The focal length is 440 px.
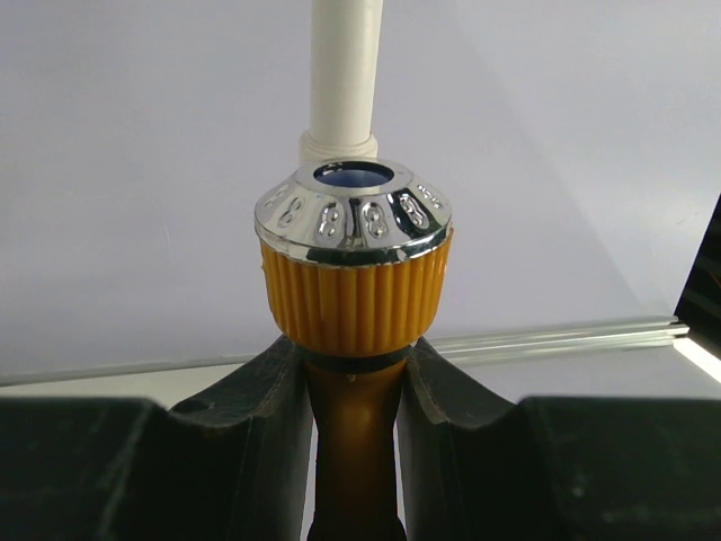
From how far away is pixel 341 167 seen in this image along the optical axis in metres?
0.098

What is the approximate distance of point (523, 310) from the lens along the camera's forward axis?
604mm

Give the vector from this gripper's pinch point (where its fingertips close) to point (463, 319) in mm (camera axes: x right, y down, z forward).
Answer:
(139, 49, 445)

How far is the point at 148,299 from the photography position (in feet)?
1.648

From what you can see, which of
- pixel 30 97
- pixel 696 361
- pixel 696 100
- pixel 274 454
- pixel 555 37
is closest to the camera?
pixel 274 454

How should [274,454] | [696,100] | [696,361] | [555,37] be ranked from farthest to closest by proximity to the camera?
[696,361], [696,100], [555,37], [274,454]

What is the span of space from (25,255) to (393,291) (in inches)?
20.31

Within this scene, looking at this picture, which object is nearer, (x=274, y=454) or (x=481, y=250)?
(x=274, y=454)

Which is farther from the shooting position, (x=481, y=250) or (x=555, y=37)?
(x=481, y=250)

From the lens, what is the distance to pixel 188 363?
544mm

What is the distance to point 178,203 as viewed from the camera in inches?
18.02

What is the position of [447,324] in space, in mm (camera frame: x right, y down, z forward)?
(115, 73, 594)

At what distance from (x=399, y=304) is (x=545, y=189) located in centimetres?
49.7

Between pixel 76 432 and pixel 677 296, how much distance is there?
776 mm

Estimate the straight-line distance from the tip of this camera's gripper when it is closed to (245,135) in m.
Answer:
0.345

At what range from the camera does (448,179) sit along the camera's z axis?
1.630 feet

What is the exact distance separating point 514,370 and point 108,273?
0.510 metres

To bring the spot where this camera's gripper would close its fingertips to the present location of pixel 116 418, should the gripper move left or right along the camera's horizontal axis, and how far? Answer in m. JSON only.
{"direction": "left", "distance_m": 0.016}

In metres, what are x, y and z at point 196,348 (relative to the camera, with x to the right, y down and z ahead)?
(-0.205, 0.097, 0.544)

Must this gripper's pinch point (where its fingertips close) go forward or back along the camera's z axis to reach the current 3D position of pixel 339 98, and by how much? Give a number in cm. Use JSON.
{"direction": "forward", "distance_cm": 2.6}

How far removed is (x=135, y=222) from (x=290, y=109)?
20.0 centimetres

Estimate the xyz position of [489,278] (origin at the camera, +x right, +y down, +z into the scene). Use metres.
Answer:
(0.165, 0.012, 0.570)

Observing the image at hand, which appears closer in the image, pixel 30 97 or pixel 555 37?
pixel 30 97

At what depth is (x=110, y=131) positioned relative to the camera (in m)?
0.415

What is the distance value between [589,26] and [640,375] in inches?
17.09

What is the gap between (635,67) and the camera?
0.469 meters

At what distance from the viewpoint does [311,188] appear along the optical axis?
0.087 m
